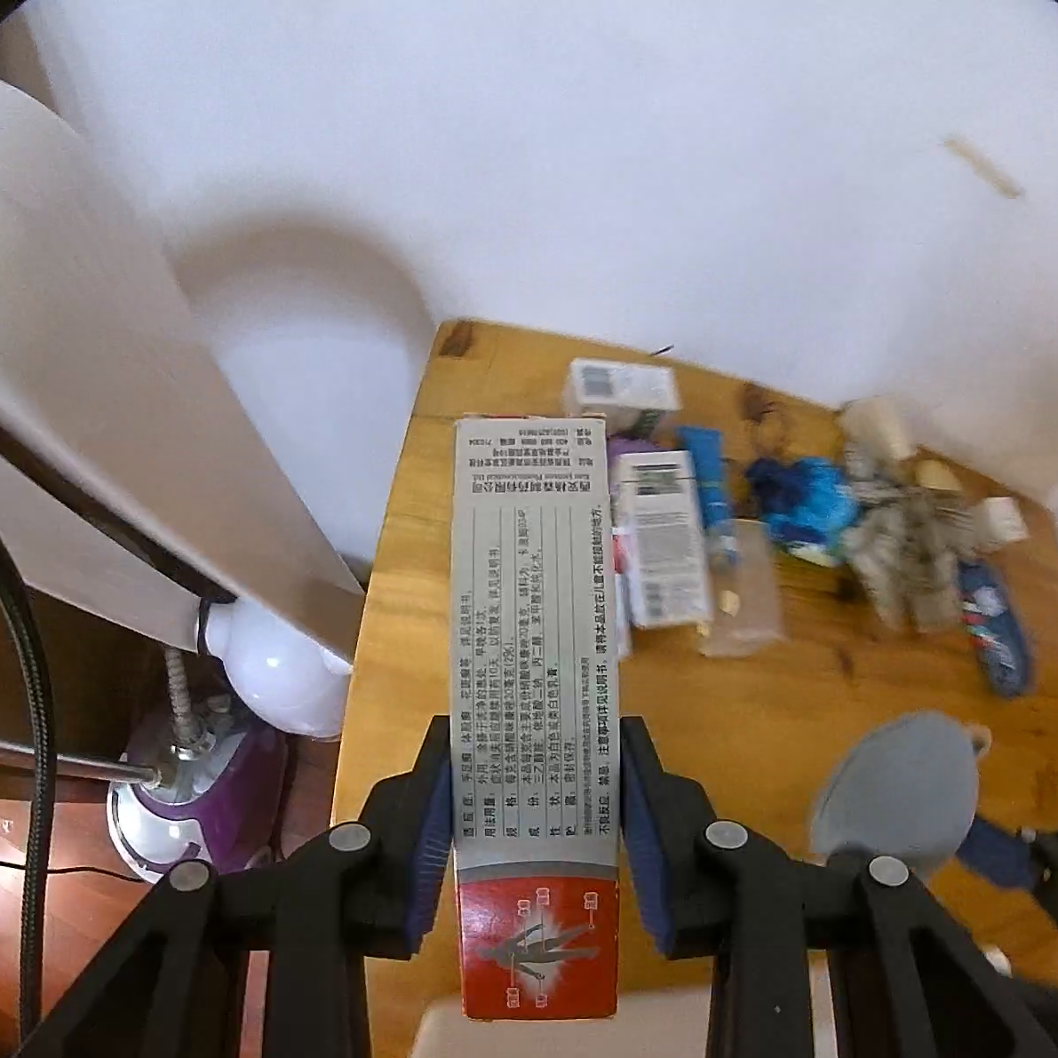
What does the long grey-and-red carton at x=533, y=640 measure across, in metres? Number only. 0.033
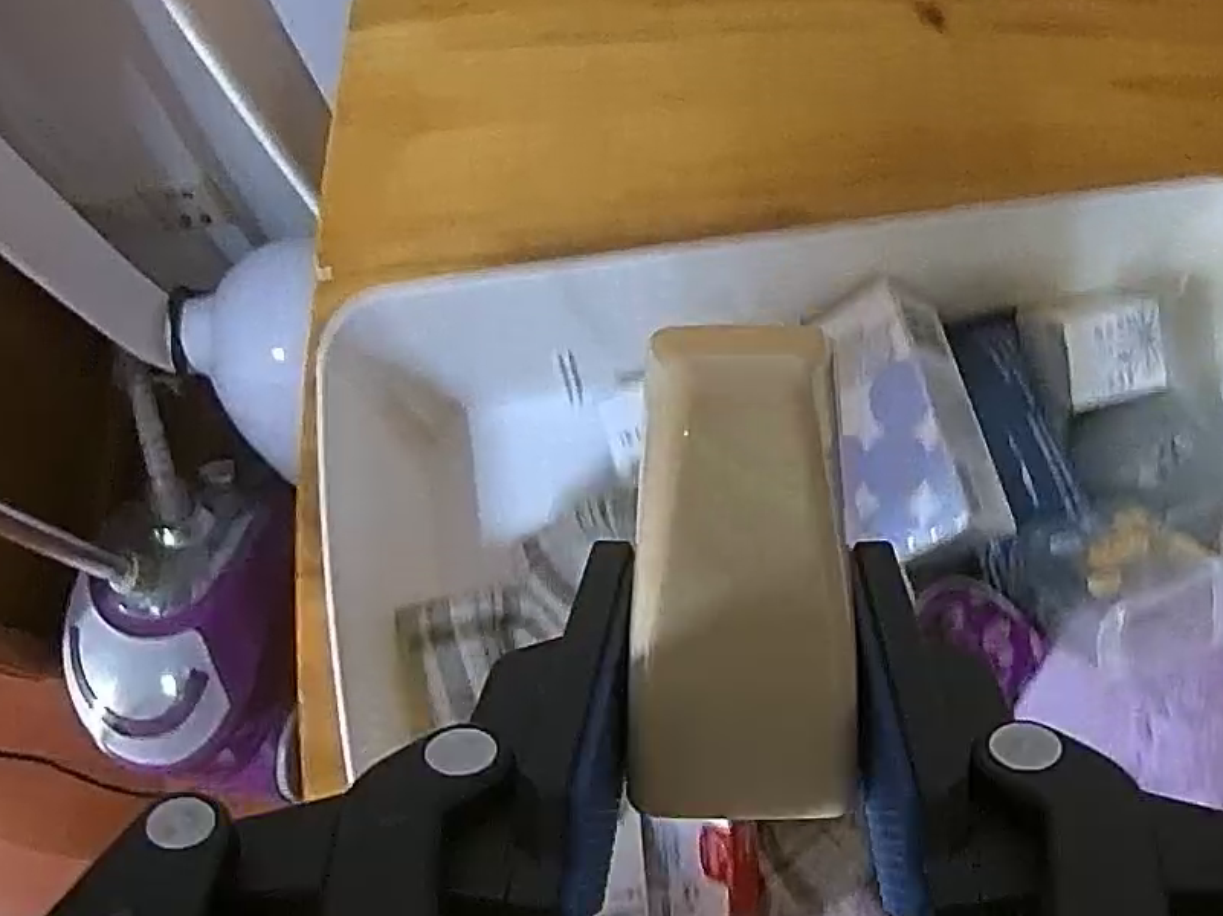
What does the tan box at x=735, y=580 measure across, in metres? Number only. 0.023
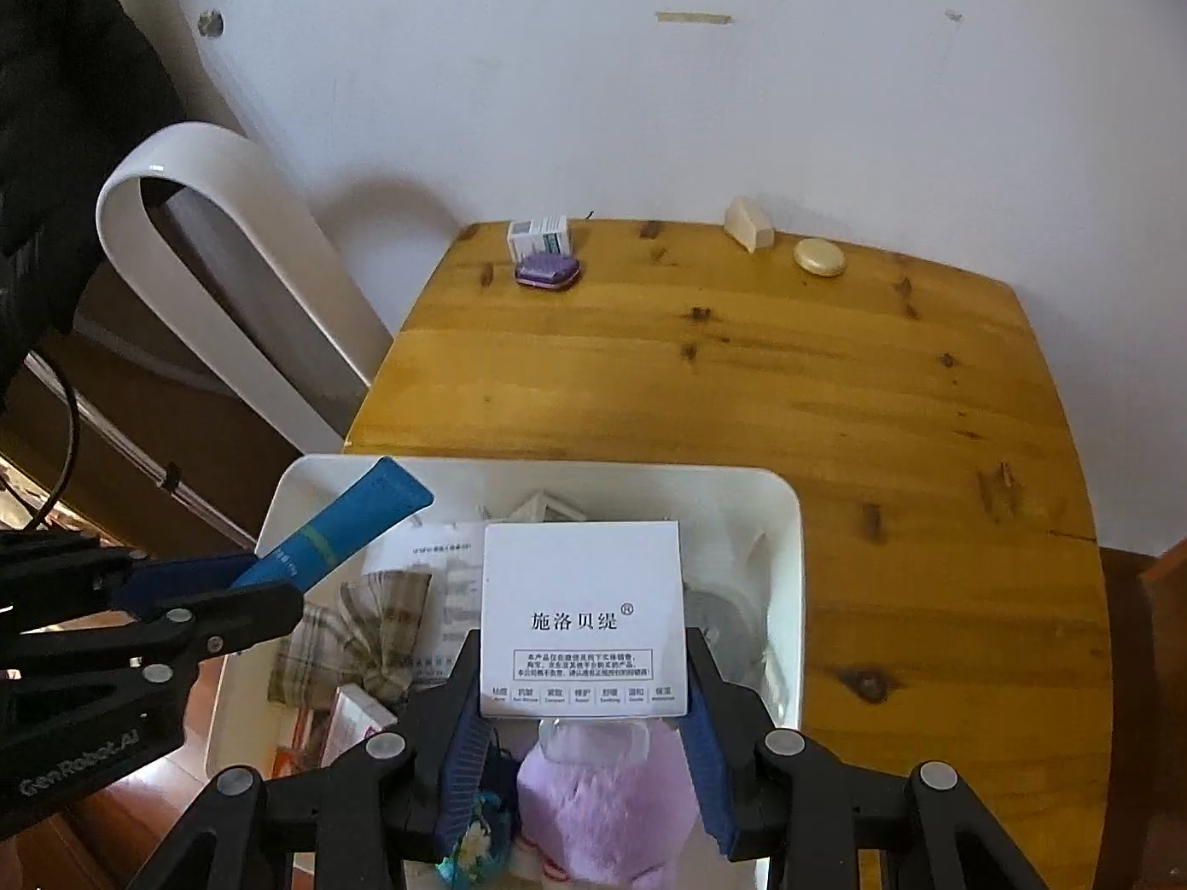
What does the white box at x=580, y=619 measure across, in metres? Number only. 0.042
